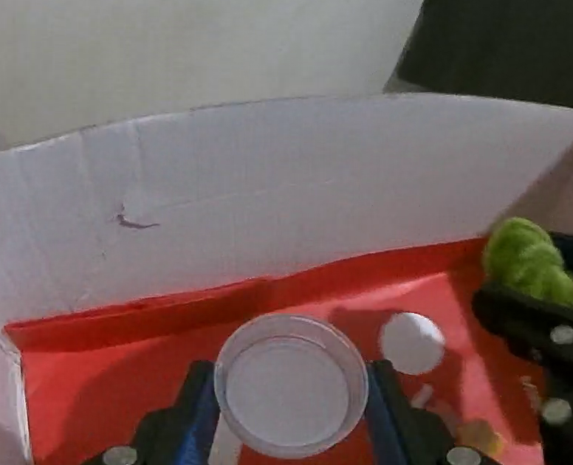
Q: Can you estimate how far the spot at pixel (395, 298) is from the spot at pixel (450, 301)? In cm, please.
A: Roughly 3.1cm
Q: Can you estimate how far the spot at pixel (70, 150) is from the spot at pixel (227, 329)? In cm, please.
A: Roughly 11.1cm
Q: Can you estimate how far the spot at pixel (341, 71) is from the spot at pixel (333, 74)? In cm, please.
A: Roughly 2.7cm
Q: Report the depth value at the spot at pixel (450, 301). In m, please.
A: Roughly 0.220m
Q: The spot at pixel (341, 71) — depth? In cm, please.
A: Roughly 129.7cm
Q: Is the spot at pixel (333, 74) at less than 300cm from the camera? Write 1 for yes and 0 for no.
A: 1
